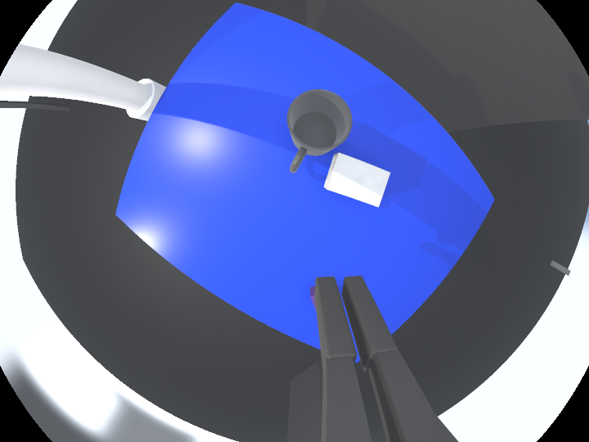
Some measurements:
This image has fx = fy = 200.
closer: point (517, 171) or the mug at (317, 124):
The mug at (317, 124).
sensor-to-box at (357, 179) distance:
0.289m.
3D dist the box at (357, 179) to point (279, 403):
2.260m.
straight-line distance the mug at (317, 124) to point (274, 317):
0.395m.
